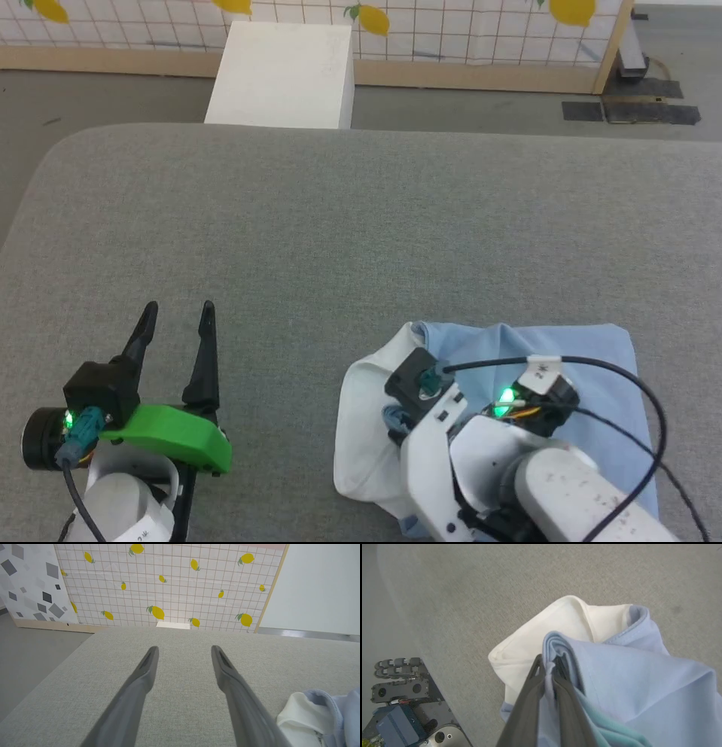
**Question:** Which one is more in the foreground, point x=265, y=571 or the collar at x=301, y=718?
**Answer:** the collar at x=301, y=718

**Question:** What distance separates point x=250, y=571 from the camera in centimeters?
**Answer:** 76.1 centimetres

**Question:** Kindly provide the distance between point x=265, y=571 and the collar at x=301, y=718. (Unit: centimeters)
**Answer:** 81.3 centimetres

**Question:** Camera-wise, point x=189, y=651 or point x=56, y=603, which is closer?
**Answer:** point x=189, y=651

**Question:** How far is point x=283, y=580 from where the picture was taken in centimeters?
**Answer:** 92.1 centimetres

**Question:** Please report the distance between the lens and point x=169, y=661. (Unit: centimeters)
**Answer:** 28.9 centimetres

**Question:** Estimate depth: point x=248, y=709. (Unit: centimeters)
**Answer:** 6.4 centimetres

